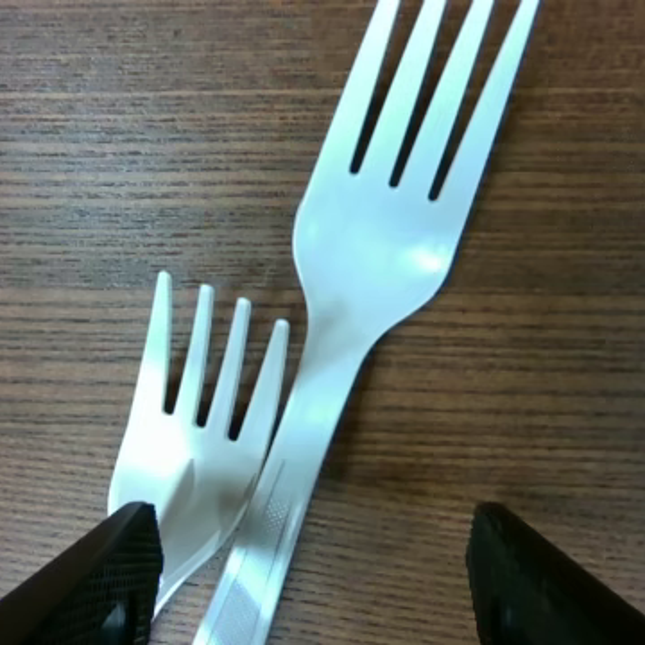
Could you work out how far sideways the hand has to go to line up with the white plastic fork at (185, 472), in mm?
25 mm left
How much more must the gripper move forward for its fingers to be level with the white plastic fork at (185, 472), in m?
0.017 m
